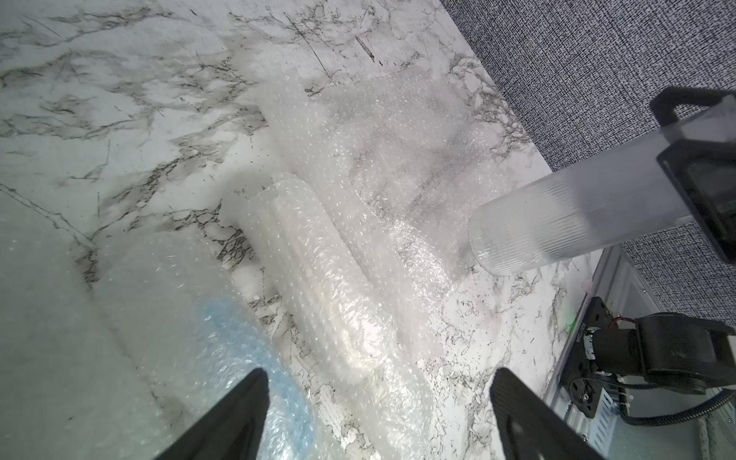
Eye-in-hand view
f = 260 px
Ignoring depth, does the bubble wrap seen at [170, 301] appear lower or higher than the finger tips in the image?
higher
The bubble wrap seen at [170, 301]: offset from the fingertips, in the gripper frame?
13.9 cm left / 2.8 cm down / 7.3 cm forward
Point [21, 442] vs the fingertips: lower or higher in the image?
lower
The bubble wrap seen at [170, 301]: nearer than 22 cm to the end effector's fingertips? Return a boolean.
true
